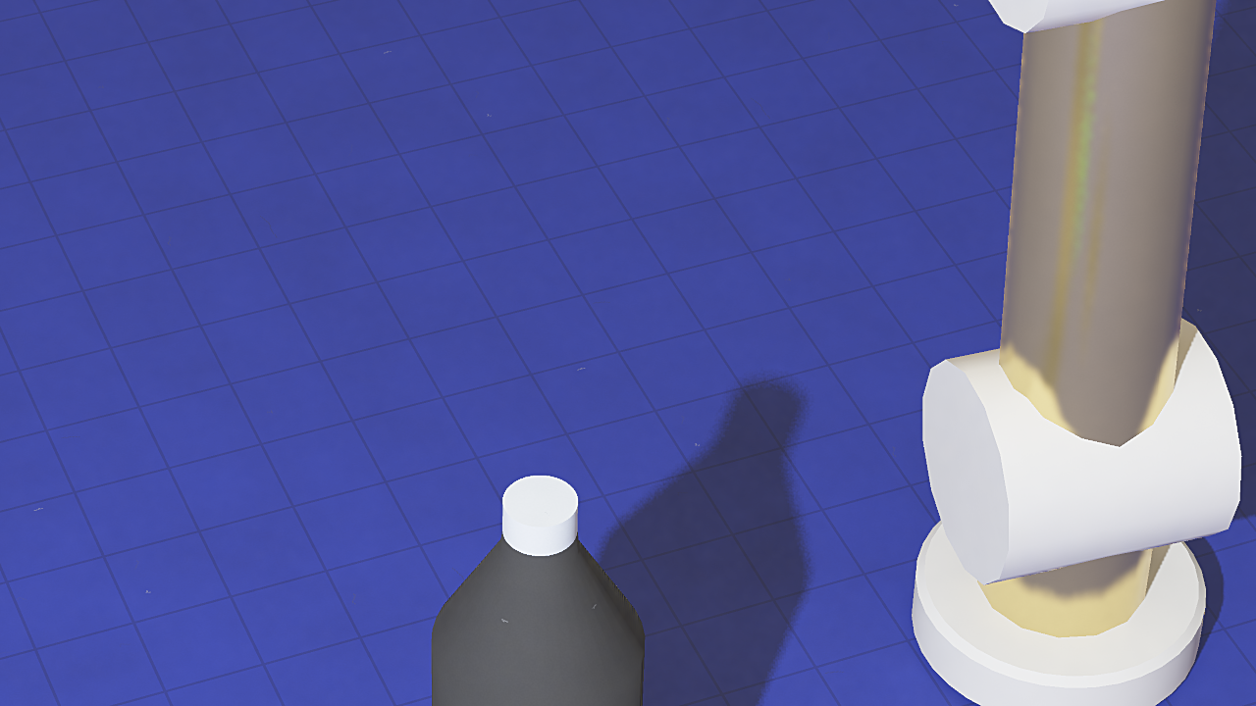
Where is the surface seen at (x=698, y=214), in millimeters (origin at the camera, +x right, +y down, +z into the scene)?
(39, -77, 2199)

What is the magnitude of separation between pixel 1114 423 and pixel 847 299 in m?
0.347

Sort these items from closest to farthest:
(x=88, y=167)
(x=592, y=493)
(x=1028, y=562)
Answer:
1. (x=1028, y=562)
2. (x=592, y=493)
3. (x=88, y=167)

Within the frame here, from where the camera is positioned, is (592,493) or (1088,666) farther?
(592,493)

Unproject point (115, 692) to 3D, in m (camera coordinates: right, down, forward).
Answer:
(-0.248, 0.165, 1.913)

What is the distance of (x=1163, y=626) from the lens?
1.916 m

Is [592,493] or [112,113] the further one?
[112,113]

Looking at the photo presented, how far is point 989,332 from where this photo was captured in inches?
83.83

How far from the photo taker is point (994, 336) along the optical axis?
212.7cm

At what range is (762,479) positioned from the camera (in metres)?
2.038

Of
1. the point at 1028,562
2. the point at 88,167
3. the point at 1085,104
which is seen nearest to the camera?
the point at 1085,104

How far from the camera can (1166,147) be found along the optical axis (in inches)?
68.28

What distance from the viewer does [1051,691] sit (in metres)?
1.892

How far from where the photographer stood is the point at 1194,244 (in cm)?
219.0

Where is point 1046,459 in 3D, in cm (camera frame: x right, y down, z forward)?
(19.3, 4.9, 182.1)

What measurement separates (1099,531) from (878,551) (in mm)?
184

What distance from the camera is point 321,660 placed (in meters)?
1.933

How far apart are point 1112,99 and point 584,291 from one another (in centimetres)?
50.0

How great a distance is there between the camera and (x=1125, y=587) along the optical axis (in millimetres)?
1899

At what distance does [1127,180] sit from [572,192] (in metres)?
0.534

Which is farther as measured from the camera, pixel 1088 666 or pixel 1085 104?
pixel 1088 666

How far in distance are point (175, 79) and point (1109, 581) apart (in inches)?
26.85

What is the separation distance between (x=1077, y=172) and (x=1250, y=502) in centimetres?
35.5
